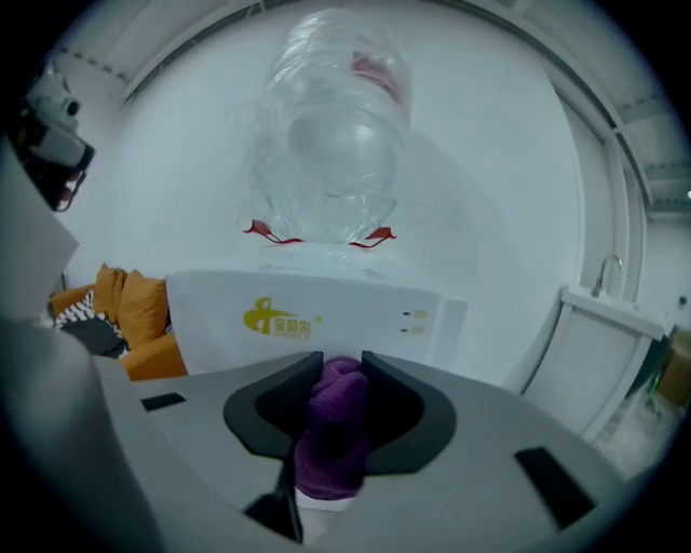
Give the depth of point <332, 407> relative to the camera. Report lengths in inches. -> ~3 inches
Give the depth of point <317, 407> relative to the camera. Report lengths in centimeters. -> ~8 centimeters
